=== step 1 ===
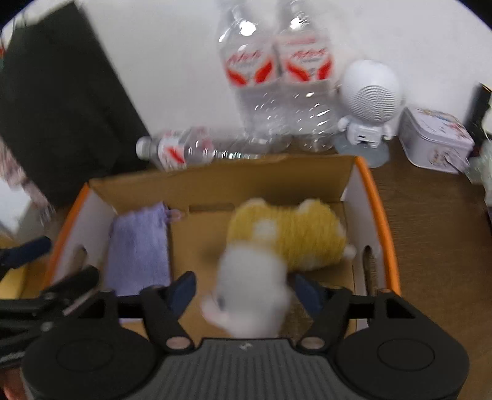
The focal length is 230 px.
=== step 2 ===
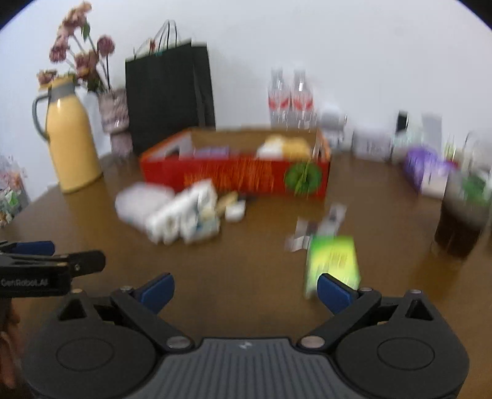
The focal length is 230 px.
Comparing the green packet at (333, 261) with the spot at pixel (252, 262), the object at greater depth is the spot at pixel (252, 262).
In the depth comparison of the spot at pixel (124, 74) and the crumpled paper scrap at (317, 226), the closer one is the crumpled paper scrap at (317, 226).
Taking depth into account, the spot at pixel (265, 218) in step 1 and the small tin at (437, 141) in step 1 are 10.0 inches apart.
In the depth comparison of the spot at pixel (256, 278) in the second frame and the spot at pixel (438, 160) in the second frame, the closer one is the spot at pixel (256, 278) in the second frame.
